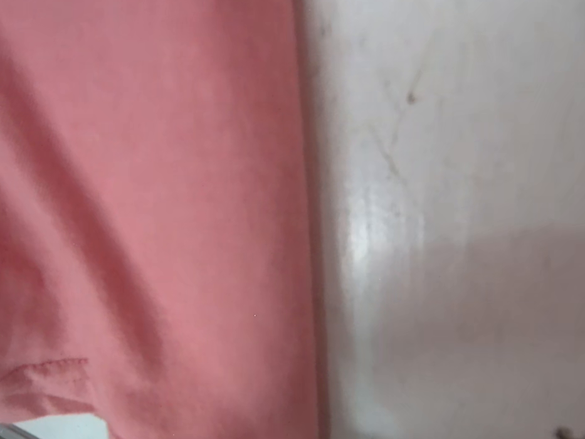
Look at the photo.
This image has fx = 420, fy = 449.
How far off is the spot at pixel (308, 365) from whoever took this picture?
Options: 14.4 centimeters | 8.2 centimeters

8.2 centimeters

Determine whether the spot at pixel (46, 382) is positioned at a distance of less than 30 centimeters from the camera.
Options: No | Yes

Yes

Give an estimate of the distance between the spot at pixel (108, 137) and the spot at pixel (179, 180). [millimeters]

17 millimeters

